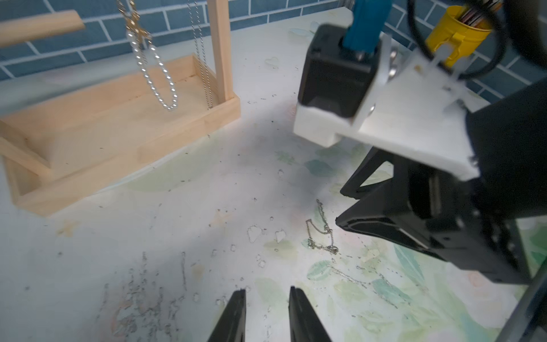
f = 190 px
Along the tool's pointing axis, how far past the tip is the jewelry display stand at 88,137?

23.0 centimeters.

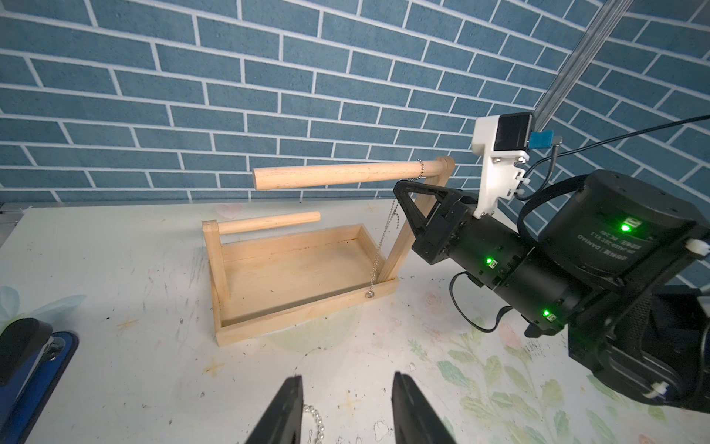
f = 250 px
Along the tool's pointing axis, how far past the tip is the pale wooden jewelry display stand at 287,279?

29.6 centimeters.

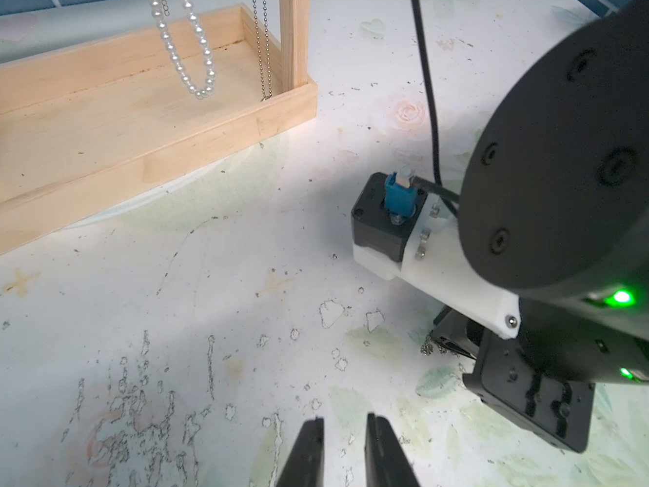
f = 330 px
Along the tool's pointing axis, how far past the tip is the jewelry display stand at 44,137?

23.9 centimeters.

